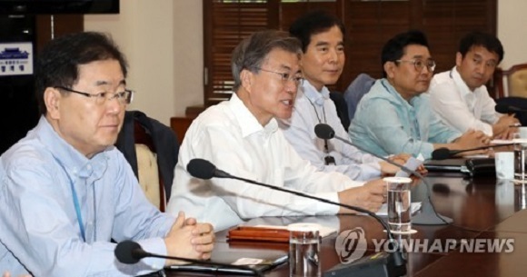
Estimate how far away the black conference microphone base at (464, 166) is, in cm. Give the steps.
Edge pixels: (426, 168), (495, 166)
Actual size parallel to the image plane: about 27.8 cm
Size in pixels = sqrt((495 - 426)^2 + (168 - 166)^2) = 69 px
Focal length: about 1510 px
Depth = focal length * actual size / size in pixels = 1510 * 27.8 / 69 = 608.4 cm
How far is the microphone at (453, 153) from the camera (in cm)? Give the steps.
Edge pixels: (431, 157), (513, 143)
Actual size parallel to the image plane: about 32.9 cm
Size in pixels = sqrt((513 - 431)^2 + (157 - 143)^2) = 83 px
Depth = focal length * actual size / size in pixels = 1510 * 32.9 / 83 = 598.5 cm
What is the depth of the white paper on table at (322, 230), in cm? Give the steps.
Edge pixels: (256, 225), (328, 236)
Actual size parallel to the image plane: about 20.2 cm
Size in pixels = sqrt((328 - 256)^2 + (236 - 225)^2) = 73 px
Depth = focal length * actual size / size in pixels = 1510 * 20.2 / 73 = 417.8 cm
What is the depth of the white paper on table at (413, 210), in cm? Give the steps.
Edge pixels: (376, 212), (420, 210)
Actual size parallel to the image plane: about 13.7 cm
Size in pixels = sqrt((420 - 376)^2 + (212 - 210)^2) = 44 px
Depth = focal length * actual size / size in pixels = 1510 * 13.7 / 44 = 470.2 cm
